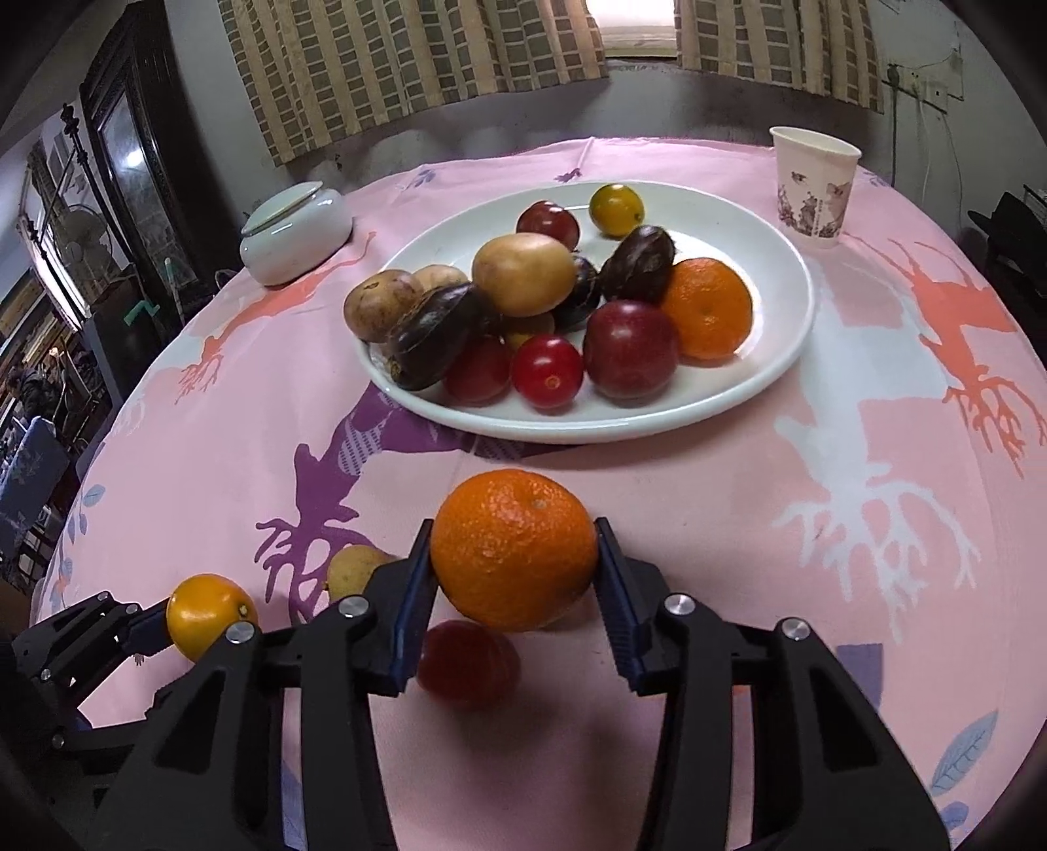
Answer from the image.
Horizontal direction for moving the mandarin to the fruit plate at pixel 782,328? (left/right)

Right

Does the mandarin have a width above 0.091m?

No

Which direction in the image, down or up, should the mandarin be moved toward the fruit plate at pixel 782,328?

Up

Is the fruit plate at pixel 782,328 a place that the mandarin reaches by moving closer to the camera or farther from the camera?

Farther

